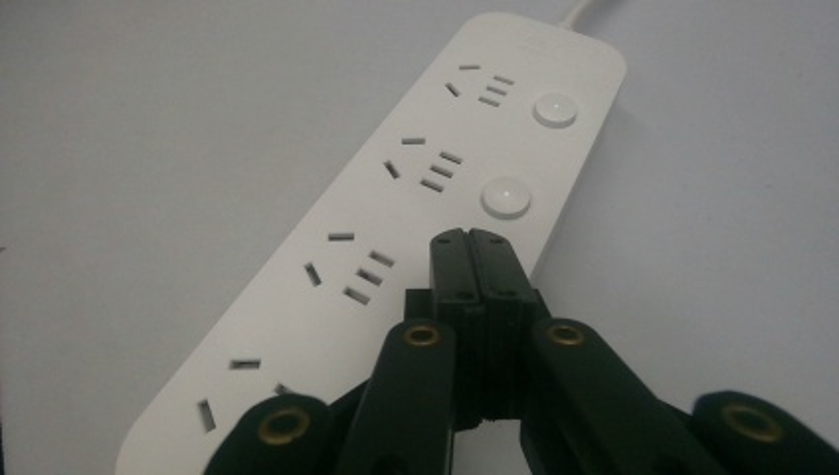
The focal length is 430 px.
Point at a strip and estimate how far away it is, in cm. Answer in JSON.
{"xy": [396, 187], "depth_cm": 13.6}
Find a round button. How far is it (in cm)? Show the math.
Pixel: (505, 196)
Edges: (481, 198), (529, 198)
Size in pixels = 529 - 481 = 48 px
Actual size ~ 1.4 cm
Distance = focal length * actual size / size in pixels = 430 * 1.4 / 48 = 12.5 cm
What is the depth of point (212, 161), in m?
0.181
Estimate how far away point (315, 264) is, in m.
0.122
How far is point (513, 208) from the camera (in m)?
0.129
